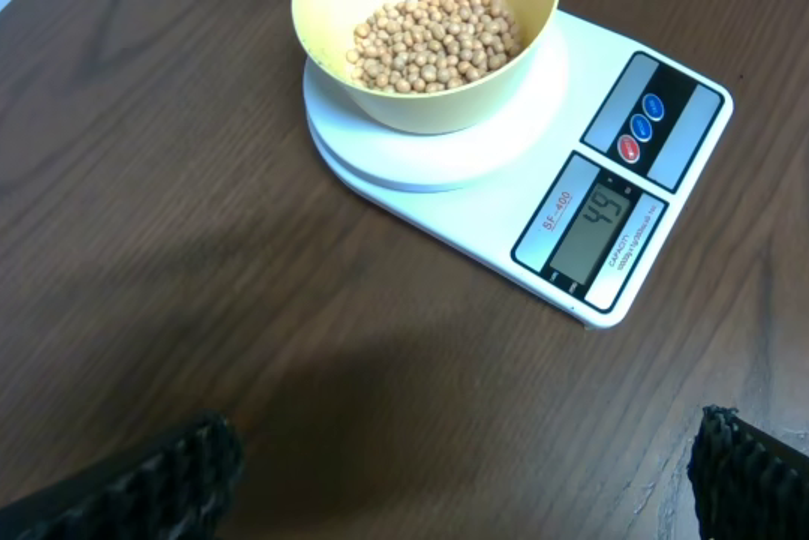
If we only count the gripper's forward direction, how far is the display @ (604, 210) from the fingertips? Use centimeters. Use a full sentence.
For the fingertips to be even with the display @ (604, 210), the arm must advance 16.1 cm.
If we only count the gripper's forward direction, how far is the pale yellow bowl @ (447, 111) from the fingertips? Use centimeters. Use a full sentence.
For the fingertips to be even with the pale yellow bowl @ (447, 111), the arm must advance 15.3 cm.
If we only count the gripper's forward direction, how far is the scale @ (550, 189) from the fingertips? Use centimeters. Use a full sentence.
For the fingertips to be even with the scale @ (550, 189), the arm must advance 16.9 cm.
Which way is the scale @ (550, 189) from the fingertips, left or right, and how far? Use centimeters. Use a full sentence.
I need to move sideways to line up with the scale @ (550, 189), and the move is 4.2 cm to the right.
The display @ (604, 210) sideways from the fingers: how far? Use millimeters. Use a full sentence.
The sideways correction needed to align the end effector with the display @ (604, 210) is 68 mm to the right.
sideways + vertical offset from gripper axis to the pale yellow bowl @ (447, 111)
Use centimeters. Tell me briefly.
Move 0.9 cm to the left and 4.1 cm up.
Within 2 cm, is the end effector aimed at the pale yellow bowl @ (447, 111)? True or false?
False.
